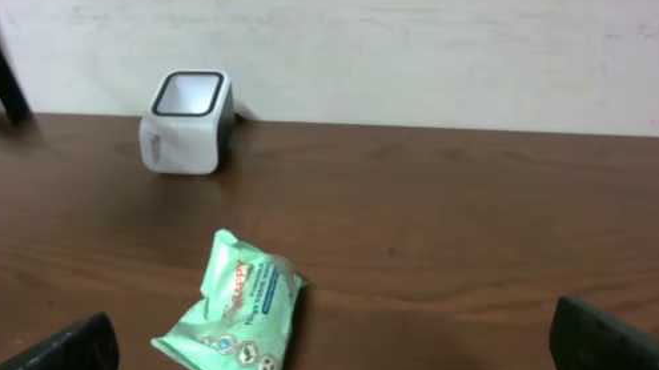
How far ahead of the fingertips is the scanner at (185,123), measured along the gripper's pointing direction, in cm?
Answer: 37 cm
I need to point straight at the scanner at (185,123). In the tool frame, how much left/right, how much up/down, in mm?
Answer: 149 mm to the left, 57 mm down
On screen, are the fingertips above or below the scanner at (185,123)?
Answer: below
